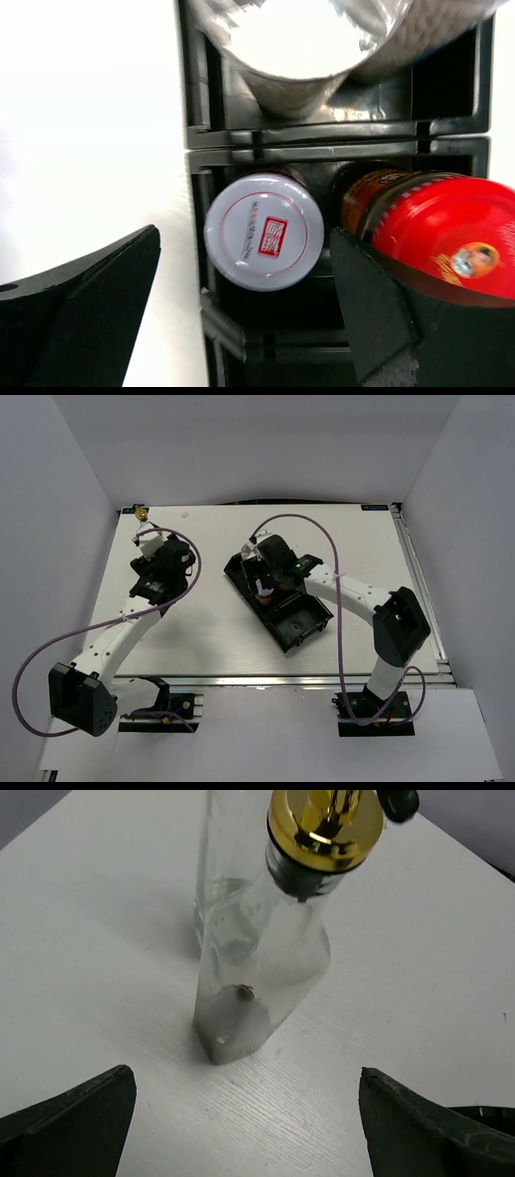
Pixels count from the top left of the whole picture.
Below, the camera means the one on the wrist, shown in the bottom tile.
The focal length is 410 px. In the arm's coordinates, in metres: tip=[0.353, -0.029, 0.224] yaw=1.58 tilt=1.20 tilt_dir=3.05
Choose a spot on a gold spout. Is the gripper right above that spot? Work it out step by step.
Gold spout: at (325, 821)
Where the gripper would land: (194, 1122)
Offset right in the image ≈ 0.010 m
Offset up in the image ≈ 0.063 m
Image right, in the arm's axes = (cos(yaw), sin(yaw)) = (cos(1.58), sin(1.58)) = (-0.009, 1.000)
Image up, in the arm's axes = (-sin(yaw), cos(yaw)) = (-1.000, -0.009)
Move = offset right × image right + offset up × image up = 0.010 × (-0.009, 1.000) + 0.063 × (-1.000, -0.009) = (-0.063, 0.009) m
New position = tip + move = (0.353, -0.029) + (-0.063, 0.009) = (0.290, -0.020) m
Distance to move = √((-0.063)² + 0.009²) = 0.064 m
Lined up (within 0.02 m)? 0.064 ≥ 0.02, so no
